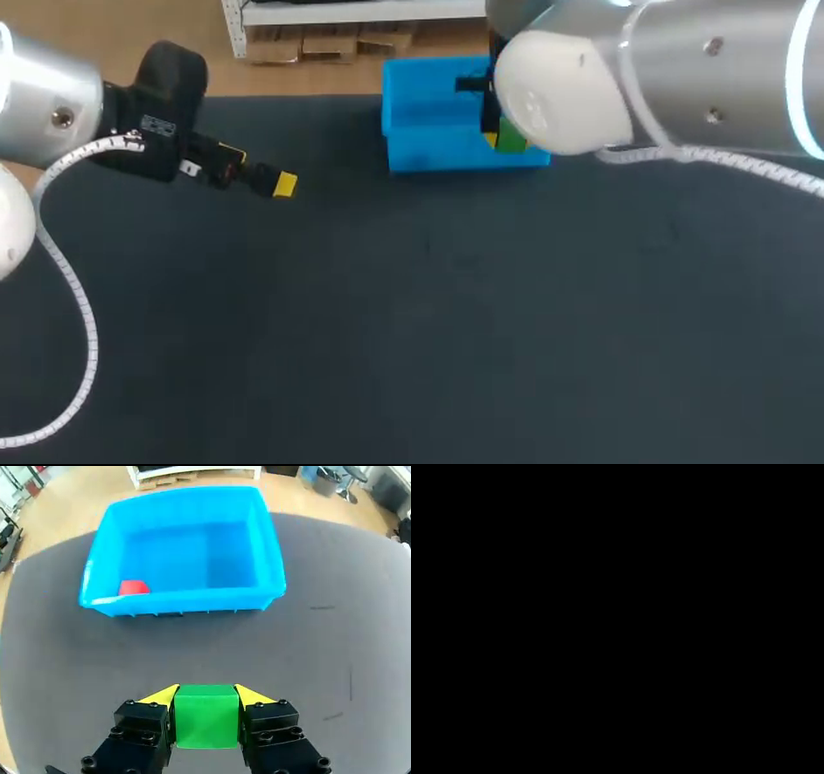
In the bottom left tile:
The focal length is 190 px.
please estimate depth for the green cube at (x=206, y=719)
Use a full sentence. The green cube at (x=206, y=719) lies at roughly 86 millimetres from the camera.
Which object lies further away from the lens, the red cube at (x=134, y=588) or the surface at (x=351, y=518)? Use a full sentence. Of the two, the red cube at (x=134, y=588) and the surface at (x=351, y=518), the farther is the surface at (x=351, y=518).
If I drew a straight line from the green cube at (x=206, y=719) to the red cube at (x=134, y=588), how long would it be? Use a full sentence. The distance from the green cube at (x=206, y=719) to the red cube at (x=134, y=588) is 186 millimetres.
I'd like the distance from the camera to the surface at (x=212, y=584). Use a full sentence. The surface at (x=212, y=584) is at a depth of 247 millimetres.
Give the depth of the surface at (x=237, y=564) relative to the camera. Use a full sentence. The surface at (x=237, y=564) lies at roughly 251 millimetres from the camera.
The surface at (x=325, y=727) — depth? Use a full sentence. The camera depth at the surface at (x=325, y=727) is 185 millimetres.
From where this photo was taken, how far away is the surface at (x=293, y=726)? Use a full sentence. The z-distance from the camera to the surface at (x=293, y=726) is 68 millimetres.
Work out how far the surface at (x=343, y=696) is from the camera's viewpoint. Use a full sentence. Along the camera's viewing axis, the surface at (x=343, y=696) is 194 millimetres out.
